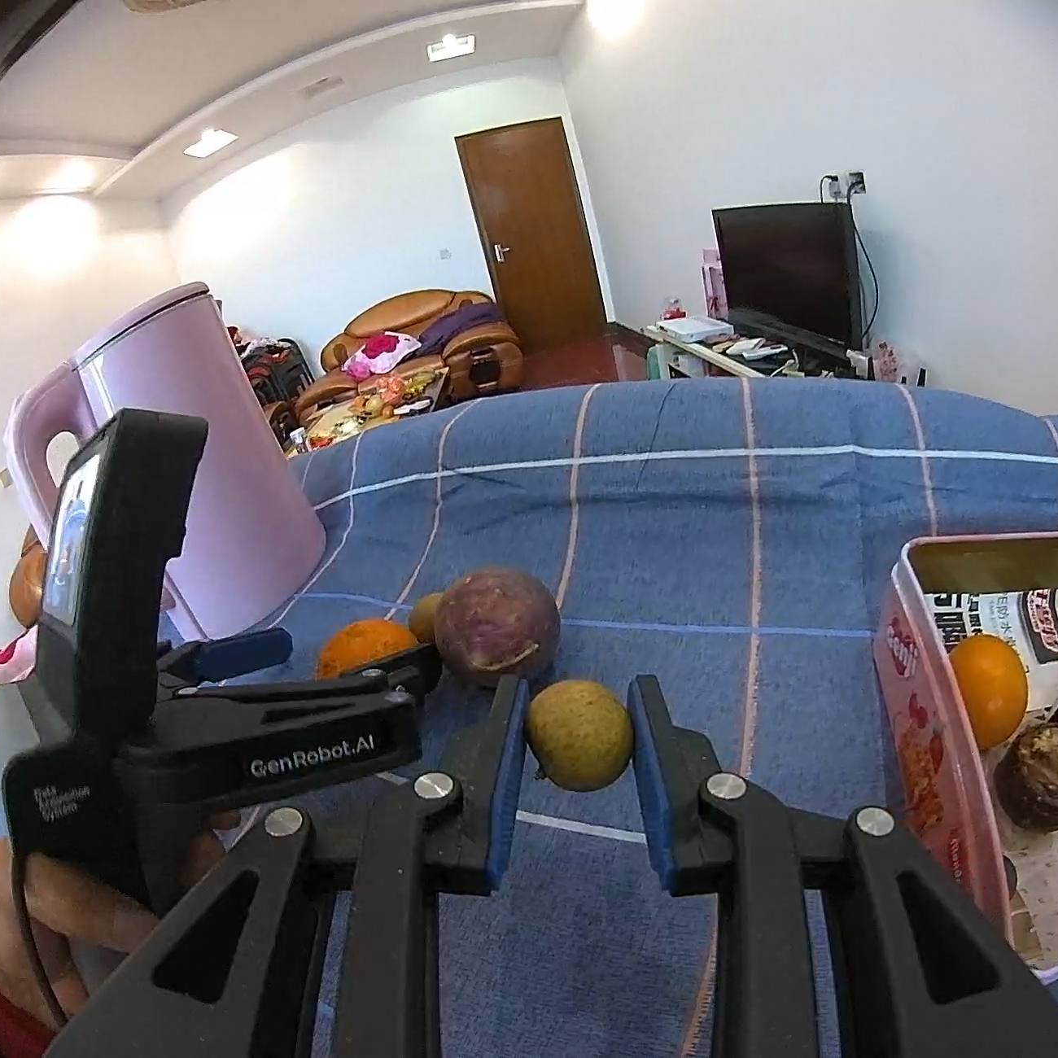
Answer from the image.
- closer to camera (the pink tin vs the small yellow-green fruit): small yellow-green fruit
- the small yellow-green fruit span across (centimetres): 2.2
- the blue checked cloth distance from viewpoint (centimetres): 22.6
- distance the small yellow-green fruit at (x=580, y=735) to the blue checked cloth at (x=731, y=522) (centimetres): 15.4
